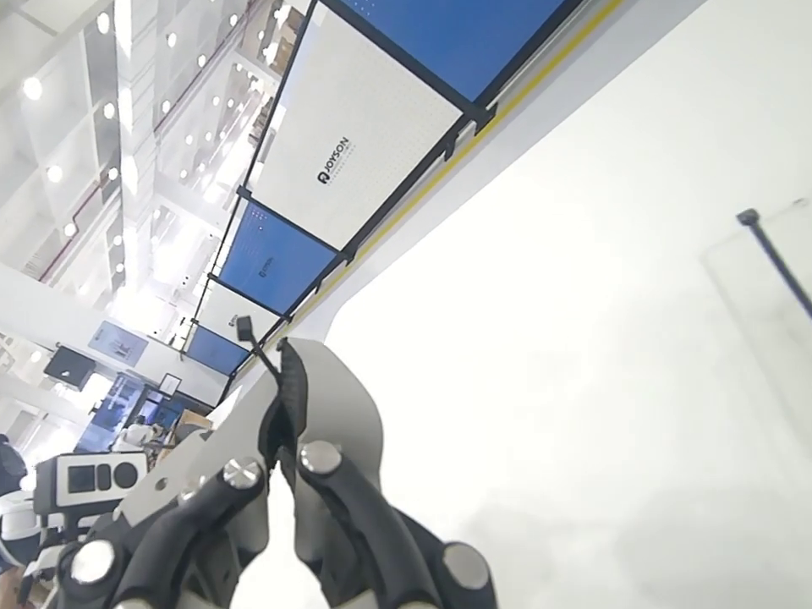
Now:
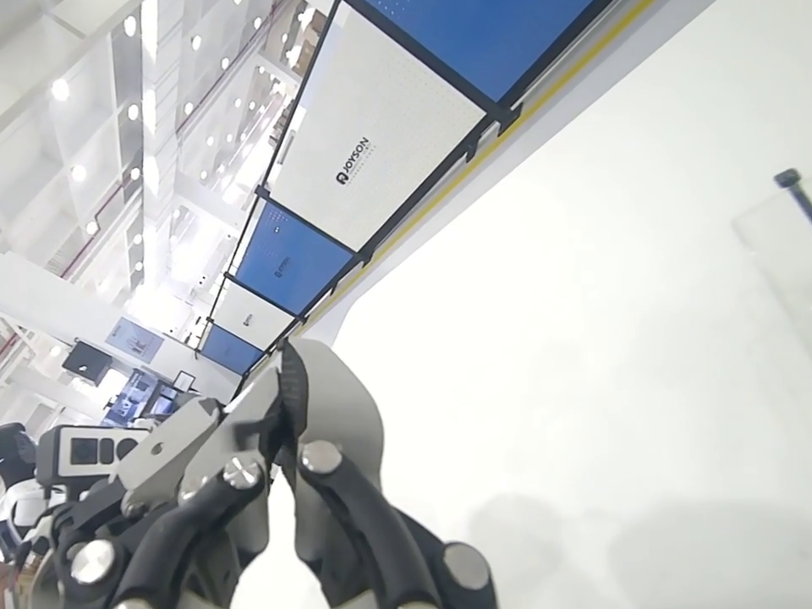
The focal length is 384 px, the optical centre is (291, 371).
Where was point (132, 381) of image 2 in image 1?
[117, 386]
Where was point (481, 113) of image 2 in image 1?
[458, 113]
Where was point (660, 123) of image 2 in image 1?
[633, 138]
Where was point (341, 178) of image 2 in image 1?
[322, 177]
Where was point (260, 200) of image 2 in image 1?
[241, 199]
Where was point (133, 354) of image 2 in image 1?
[117, 358]
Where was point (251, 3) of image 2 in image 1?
[226, 0]
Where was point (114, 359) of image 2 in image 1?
[98, 363]
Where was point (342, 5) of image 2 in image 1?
[319, 5]
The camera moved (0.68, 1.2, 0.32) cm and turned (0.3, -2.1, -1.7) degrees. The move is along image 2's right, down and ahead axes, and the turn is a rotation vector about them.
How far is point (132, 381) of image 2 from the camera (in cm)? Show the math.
Same point in image 1: (117, 386)
Lens distortion: small
Without the rotation = (117, 386) rotated by (-0.3, 2.1, 1.7) degrees = (133, 383)
Shift in y = 383 − 381 = 2 px, too small to triangulate
Depth by eye ≈ 460.2 cm
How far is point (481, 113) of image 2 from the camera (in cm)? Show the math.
Same point in image 1: (458, 113)
Lens distortion: small
Without the rotation = (458, 113) rotated by (-0.3, 2.1, 1.7) degrees = (482, 117)
Shift in y = 117 − 113 = 4 px, too small to triangulate
Depth by eye ≈ 203.8 cm
